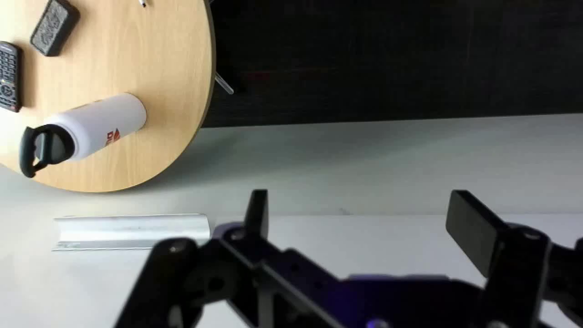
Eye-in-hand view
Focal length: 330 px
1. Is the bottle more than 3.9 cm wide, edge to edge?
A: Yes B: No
A
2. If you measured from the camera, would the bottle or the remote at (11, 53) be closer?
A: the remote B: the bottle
B
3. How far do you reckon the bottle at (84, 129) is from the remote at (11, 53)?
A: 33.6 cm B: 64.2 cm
A
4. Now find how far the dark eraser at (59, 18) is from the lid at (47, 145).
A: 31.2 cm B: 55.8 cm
A
